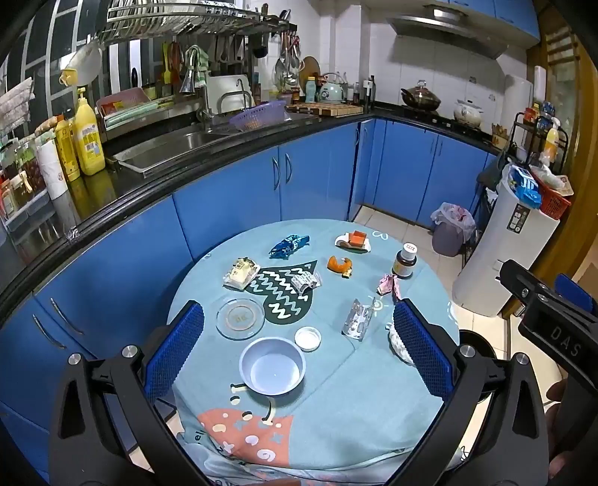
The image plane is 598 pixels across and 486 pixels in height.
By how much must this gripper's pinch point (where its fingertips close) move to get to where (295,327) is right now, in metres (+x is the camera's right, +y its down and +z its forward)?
(-0.004, 0.109, 0.232)

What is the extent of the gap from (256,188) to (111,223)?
424mm

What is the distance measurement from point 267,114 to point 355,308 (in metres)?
0.778

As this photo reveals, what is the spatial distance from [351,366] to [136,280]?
0.455 metres

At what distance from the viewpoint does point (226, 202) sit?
22.84 inches

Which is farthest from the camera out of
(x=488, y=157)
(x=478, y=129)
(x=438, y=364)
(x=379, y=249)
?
(x=478, y=129)

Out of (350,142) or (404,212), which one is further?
(404,212)

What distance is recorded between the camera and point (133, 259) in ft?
1.271

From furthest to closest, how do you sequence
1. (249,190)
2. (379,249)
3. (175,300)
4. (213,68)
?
1. (213,68)
2. (249,190)
3. (379,249)
4. (175,300)

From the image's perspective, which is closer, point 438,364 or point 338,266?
point 438,364

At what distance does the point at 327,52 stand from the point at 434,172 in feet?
4.122

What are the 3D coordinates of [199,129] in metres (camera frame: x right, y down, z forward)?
(-0.435, -0.491, 0.866)

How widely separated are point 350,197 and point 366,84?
1006 millimetres

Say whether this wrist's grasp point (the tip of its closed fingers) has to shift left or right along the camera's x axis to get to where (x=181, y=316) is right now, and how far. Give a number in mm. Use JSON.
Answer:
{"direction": "left", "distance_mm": 51}

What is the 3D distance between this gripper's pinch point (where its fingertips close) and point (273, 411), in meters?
0.233

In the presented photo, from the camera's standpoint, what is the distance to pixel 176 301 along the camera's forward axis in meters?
0.398

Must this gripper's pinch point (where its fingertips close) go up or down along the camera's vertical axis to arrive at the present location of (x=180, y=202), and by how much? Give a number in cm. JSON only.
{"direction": "up", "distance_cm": 11.8}

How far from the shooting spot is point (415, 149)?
4.412ft

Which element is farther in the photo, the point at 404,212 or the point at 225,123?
the point at 404,212

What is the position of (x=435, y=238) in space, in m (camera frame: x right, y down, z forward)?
(0.970, -0.013, 1.418)

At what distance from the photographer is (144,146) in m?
0.701

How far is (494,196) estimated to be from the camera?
0.934 m

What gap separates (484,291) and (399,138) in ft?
3.675

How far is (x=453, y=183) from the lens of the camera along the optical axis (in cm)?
129.5

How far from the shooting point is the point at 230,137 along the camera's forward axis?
585 millimetres

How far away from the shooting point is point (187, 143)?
30.96 inches

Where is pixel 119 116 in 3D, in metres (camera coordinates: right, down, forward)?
(-0.561, -0.390, 0.480)
